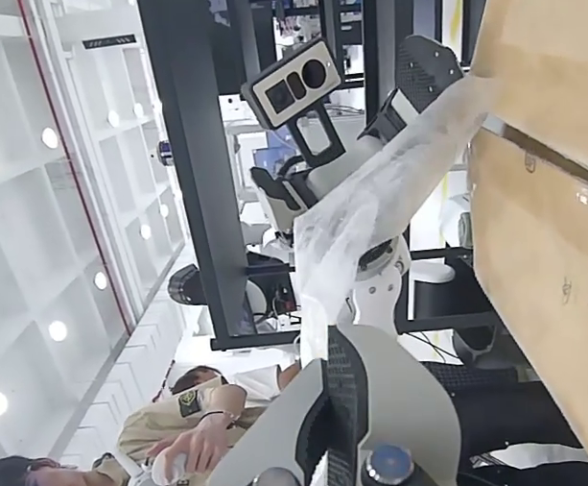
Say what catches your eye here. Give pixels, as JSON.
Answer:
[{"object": "clear tape strip", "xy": [370, 214]}]

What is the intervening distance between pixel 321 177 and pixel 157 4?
1.701 feet

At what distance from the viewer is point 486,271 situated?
0.993 ft

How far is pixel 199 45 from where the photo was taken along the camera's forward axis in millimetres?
910

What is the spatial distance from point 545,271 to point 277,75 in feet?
0.75

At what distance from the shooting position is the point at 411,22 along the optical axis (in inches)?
26.47

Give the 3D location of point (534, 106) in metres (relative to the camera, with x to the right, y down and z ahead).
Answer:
(0.115, -0.065, 0.224)

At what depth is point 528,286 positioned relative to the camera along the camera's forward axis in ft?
0.78

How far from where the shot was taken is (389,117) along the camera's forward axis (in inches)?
11.84

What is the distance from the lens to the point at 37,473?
0.96 m

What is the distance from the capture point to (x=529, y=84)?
0.749 ft

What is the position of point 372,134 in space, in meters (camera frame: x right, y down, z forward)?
(0.050, -0.066, 0.313)

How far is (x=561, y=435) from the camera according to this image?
0.90 metres
